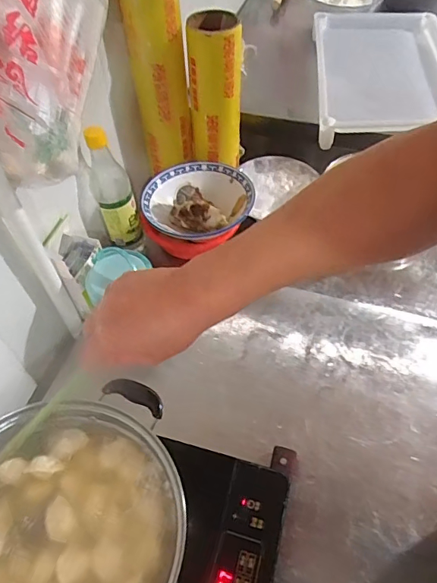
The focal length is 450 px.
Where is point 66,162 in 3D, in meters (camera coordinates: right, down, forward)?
(-0.166, -0.141, 0.489)

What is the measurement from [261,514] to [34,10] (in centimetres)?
56.7

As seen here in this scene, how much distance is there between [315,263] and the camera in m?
0.347

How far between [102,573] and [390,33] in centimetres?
120.0

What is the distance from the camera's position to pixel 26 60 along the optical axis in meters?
0.406

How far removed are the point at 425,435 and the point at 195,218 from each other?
1.563 ft

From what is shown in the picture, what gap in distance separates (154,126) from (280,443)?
561mm

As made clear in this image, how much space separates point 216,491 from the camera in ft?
1.722

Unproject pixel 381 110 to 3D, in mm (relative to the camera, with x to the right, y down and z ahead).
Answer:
(455, -506, 1253)

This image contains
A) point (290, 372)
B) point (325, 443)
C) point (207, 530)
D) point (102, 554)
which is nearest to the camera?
point (102, 554)

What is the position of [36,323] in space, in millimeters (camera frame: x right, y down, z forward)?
(-266, 47, 654)

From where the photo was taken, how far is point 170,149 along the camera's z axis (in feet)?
2.691

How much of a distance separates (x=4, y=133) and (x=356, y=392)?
0.558 meters

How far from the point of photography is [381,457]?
1.979 ft

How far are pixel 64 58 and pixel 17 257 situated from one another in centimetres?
24.8

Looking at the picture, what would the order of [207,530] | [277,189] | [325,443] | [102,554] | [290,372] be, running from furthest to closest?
[277,189] > [290,372] > [325,443] > [207,530] > [102,554]

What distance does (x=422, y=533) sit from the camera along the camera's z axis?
1.797 ft

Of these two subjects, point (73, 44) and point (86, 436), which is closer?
point (73, 44)

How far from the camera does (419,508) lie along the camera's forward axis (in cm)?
56.5

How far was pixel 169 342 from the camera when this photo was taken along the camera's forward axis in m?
0.376

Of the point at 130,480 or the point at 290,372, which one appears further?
the point at 290,372

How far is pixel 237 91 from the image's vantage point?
2.419 ft
